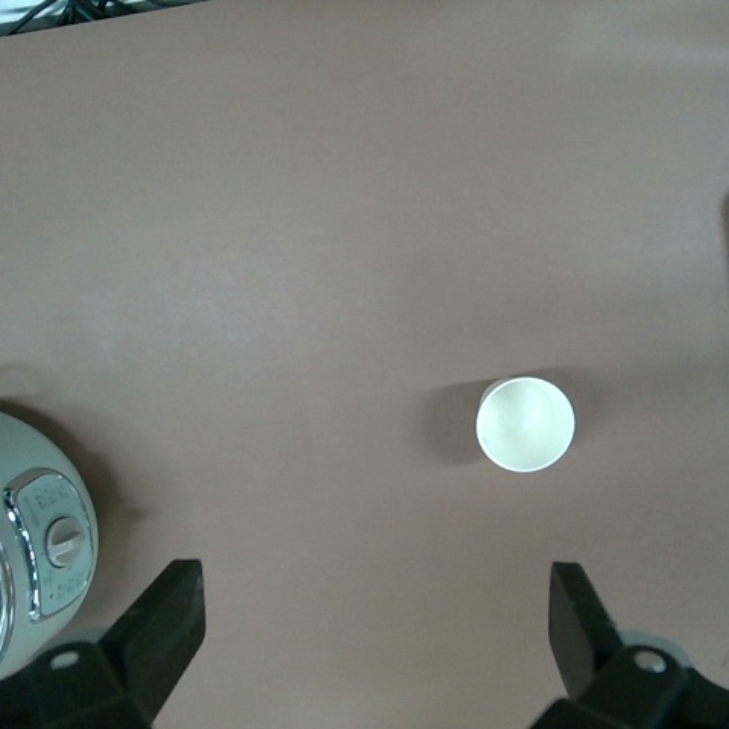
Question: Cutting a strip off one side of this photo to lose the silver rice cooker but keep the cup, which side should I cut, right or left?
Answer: left

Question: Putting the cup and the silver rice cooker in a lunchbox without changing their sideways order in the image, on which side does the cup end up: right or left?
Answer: right

